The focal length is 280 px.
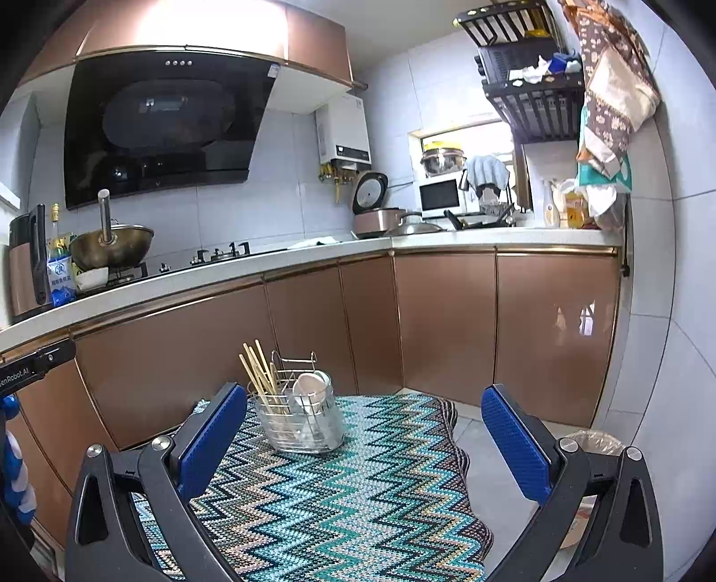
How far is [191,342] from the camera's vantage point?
0.594 meters

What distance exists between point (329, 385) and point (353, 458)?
0.136 meters

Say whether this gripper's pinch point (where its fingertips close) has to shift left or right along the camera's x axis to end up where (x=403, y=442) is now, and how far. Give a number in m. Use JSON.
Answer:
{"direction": "right", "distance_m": 0.067}

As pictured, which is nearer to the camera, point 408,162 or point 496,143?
point 496,143

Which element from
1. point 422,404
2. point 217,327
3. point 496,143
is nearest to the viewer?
point 422,404

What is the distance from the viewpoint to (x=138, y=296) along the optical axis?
480mm

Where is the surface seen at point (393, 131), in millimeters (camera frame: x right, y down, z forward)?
(194, -1155, 1572)

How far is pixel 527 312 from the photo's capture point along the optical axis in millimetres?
839

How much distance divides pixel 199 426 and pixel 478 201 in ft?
4.981

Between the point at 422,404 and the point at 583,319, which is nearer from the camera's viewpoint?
the point at 422,404

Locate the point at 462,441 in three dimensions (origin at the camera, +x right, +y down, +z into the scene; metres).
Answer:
(0.393, 0.551, 0.966)

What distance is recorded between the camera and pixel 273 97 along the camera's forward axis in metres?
1.077

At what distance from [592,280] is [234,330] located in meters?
1.088

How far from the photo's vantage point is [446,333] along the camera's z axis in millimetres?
1085

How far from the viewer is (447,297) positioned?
1041 millimetres

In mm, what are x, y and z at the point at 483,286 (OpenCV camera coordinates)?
(432, -67, 931)

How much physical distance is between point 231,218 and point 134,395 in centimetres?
94.8

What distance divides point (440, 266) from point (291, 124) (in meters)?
1.199

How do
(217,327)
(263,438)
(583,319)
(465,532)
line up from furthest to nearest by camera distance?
(583,319) → (217,327) → (263,438) → (465,532)

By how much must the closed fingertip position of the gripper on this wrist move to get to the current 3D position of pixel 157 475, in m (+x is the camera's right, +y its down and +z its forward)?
(-0.062, 0.013, -0.077)

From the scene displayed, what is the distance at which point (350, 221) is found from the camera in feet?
5.682

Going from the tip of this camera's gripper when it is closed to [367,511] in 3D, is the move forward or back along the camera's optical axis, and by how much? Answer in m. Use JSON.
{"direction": "forward", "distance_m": 0.171}

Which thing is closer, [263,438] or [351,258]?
[263,438]

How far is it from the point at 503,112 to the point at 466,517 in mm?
1211

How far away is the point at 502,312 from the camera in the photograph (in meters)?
0.904

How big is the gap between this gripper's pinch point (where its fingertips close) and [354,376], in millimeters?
958

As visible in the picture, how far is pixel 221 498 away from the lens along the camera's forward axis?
316mm
